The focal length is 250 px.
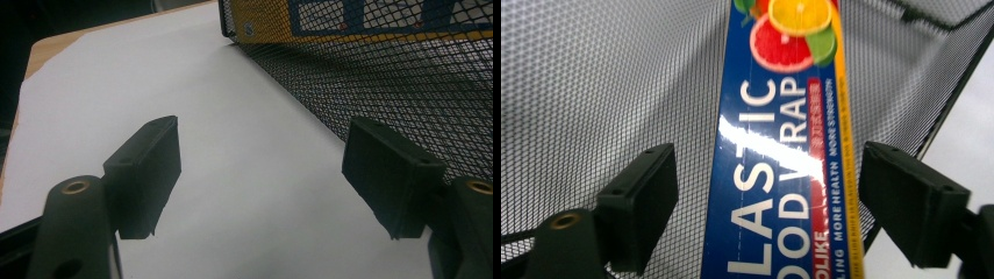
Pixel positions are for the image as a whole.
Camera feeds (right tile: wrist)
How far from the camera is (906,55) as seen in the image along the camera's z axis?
0.20 m

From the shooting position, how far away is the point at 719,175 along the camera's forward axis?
8.9 centimetres

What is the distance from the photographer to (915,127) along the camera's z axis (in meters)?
0.19

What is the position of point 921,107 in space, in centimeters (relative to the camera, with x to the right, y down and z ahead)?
(13.2, -2.4, 19.1)

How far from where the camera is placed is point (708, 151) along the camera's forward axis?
19.7cm

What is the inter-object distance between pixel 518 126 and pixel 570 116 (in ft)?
0.14

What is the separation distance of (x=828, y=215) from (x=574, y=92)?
0.23 meters

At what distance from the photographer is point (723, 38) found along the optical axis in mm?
211

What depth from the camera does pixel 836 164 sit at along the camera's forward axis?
0.09 meters

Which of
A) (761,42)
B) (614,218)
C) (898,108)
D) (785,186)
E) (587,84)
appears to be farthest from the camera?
(587,84)

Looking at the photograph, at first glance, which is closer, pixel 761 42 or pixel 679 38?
pixel 761 42

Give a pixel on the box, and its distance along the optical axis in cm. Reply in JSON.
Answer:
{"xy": [780, 145], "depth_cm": 9.1}

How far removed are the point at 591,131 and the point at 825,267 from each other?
205mm

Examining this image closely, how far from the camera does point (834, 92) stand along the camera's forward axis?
97mm

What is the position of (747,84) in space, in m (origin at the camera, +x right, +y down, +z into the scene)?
(0.000, -0.022, 0.102)

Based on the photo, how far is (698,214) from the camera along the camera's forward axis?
19.0 centimetres

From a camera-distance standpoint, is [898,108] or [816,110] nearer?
[816,110]

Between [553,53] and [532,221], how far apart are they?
0.463ft
